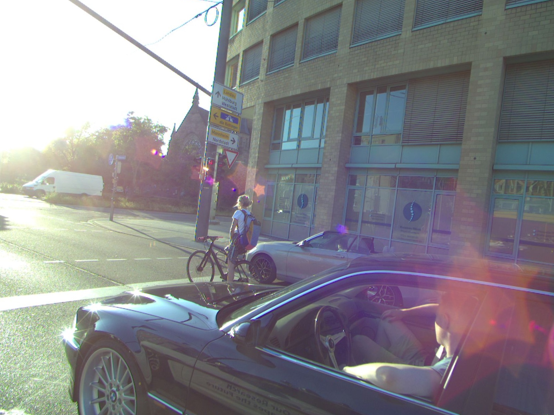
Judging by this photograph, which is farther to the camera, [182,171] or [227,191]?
[227,191]

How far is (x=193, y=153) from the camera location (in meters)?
55.7

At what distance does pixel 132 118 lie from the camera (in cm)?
4790

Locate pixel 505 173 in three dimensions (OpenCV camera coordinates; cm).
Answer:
(734, -105, 1097)

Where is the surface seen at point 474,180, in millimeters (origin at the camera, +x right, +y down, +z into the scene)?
(6260, -816, 10816)

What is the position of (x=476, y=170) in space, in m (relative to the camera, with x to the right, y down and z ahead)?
(6.31, -1.12, 10.82)

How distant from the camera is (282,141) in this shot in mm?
18261

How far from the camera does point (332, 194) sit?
14.4 meters

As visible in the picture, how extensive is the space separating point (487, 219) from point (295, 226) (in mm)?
8344

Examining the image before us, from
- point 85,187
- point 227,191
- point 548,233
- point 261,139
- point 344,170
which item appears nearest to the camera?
point 548,233

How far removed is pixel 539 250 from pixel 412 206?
4.04 m

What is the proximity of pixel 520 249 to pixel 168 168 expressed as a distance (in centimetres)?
5232

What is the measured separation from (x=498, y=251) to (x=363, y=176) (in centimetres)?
599

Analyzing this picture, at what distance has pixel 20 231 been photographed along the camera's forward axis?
10720 millimetres

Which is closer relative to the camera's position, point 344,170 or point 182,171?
point 344,170

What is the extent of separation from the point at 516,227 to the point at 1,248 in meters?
13.9

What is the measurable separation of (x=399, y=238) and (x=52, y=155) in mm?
86638

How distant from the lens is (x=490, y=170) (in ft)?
34.9

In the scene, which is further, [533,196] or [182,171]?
[182,171]

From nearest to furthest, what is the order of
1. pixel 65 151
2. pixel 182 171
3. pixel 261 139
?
pixel 261 139
pixel 182 171
pixel 65 151

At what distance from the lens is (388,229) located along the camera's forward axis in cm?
1336

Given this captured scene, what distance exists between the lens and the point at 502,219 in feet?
36.0

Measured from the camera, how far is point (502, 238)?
10.9m
